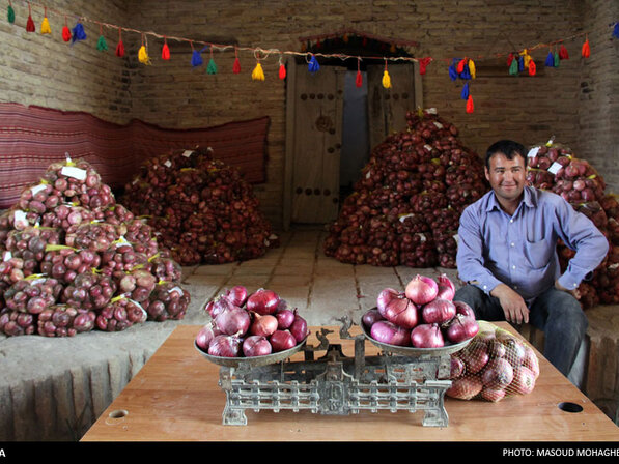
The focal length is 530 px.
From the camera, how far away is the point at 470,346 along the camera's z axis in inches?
72.0

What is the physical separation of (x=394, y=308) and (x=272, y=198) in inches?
260

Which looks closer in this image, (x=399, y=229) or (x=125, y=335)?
(x=125, y=335)

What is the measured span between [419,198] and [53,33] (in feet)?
14.3

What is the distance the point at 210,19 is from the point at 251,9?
1.97ft

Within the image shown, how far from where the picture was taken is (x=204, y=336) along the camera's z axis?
1630 millimetres

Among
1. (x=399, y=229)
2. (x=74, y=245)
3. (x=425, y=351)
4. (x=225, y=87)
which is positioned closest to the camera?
(x=425, y=351)

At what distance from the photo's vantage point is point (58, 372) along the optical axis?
9.00 ft

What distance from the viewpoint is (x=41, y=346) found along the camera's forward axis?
121 inches

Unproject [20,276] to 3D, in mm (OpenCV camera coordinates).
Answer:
(-1840, 280, 3372)

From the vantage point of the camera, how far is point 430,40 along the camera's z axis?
7.56m

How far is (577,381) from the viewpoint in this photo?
10.4 ft

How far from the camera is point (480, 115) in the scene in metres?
7.65

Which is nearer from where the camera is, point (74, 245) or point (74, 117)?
point (74, 245)

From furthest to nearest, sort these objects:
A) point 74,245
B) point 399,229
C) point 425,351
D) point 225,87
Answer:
point 225,87, point 399,229, point 74,245, point 425,351

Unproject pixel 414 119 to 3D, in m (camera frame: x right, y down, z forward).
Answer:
(1.18, -1.26, 5.97)

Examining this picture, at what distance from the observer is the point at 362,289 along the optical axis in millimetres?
4444

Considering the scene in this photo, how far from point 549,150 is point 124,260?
3197 millimetres

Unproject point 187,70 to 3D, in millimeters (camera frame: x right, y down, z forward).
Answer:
(-1806, -2381, 7839)

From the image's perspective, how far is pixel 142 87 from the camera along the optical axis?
792 cm

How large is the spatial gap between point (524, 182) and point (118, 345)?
2.49 m

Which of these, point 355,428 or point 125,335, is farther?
point 125,335

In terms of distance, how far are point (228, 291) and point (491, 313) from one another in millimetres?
1845
